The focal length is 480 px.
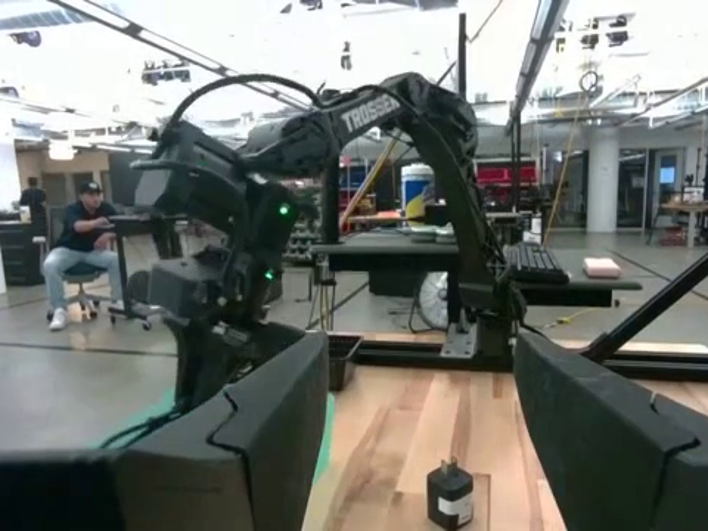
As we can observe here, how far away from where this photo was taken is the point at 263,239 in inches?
16.55

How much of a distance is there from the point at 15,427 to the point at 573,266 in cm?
246.1

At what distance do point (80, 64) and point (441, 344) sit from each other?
212.01 inches

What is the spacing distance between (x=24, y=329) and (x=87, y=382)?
57.22 inches

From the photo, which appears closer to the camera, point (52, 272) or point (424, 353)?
point (424, 353)

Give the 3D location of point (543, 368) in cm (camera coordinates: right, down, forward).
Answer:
(3.6, 2.0, 8.9)

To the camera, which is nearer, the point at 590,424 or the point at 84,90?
the point at 590,424

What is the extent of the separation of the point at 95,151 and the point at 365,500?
572.2 centimetres

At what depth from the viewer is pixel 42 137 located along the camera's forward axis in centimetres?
521.7

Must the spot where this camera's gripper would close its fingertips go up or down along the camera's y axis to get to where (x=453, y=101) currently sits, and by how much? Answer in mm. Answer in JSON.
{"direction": "up", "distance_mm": 224}

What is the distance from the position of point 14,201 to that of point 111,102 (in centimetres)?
144.4

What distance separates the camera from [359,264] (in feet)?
4.102

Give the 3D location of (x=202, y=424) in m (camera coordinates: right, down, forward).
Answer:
(-0.020, 0.021, 0.065)

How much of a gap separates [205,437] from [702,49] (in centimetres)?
565.5

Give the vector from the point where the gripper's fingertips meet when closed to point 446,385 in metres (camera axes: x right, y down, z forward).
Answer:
(0.118, 0.154, 0.573)

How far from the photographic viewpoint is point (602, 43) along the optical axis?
4.399m

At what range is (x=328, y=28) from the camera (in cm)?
443.8

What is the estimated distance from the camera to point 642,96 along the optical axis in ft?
14.659

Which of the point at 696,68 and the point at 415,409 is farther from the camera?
the point at 696,68

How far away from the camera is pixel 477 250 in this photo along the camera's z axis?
669 millimetres

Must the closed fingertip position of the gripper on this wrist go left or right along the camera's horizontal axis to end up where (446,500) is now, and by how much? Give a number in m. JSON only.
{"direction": "right", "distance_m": 0.063}

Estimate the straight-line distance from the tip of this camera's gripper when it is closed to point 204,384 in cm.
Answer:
36.0

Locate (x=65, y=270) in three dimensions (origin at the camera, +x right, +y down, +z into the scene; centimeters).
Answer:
(-226.4, 4.2, 385.8)

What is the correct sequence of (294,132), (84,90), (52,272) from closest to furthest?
(294,132)
(52,272)
(84,90)

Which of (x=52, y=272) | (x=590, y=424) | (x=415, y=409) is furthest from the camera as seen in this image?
(x=52, y=272)

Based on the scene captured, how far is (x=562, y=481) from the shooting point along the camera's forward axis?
8.2cm

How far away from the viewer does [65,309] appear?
154.93 inches
